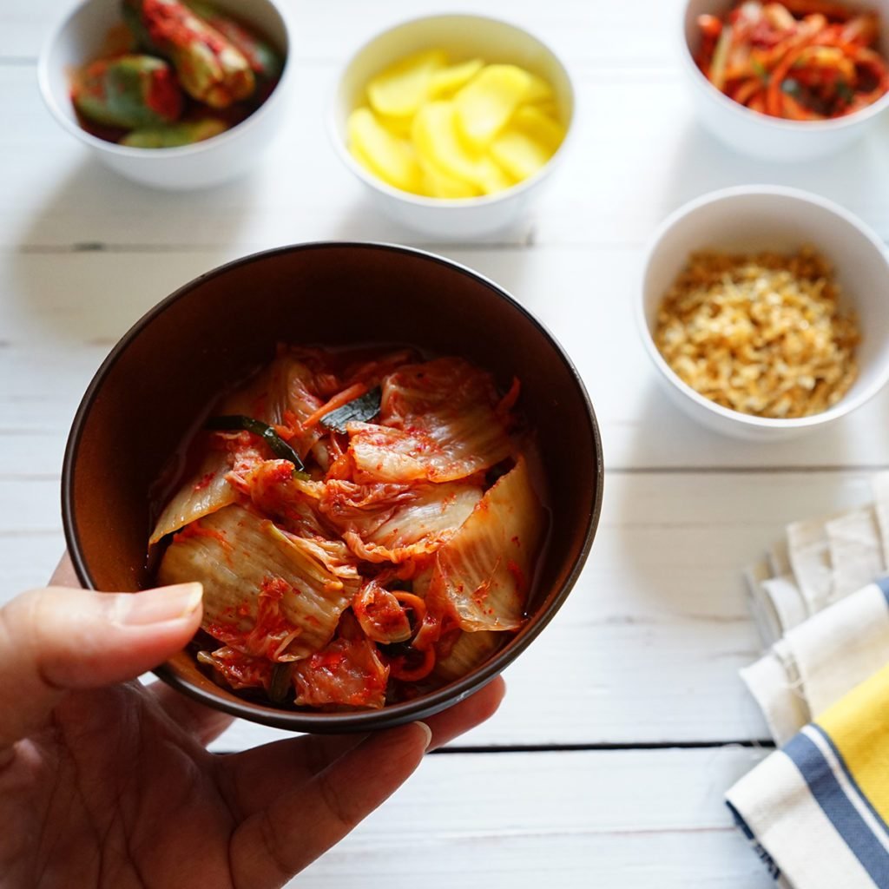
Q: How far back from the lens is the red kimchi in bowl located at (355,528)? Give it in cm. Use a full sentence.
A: From the lens, the red kimchi in bowl located at (355,528) is about 36 centimeters away.
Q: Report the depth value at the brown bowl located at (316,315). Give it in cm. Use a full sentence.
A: The depth of the brown bowl located at (316,315) is 39 centimeters.
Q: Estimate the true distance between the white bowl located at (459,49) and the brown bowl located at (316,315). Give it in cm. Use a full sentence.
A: The real-world distance between the white bowl located at (459,49) and the brown bowl located at (316,315) is approximately 13 centimeters.
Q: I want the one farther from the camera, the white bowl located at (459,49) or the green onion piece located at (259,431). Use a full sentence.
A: Seen from the camera, of the white bowl located at (459,49) and the green onion piece located at (259,431) the further one is the white bowl.
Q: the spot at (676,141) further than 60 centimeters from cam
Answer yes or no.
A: no
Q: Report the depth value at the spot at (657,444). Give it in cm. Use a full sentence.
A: The distance between the lens and the spot at (657,444) is 45 centimeters.
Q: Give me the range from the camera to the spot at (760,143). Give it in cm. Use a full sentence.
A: The depth of the spot at (760,143) is 47 centimeters.
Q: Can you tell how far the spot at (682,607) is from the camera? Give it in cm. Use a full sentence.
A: The estimated depth of the spot at (682,607) from the camera is 43 centimeters.
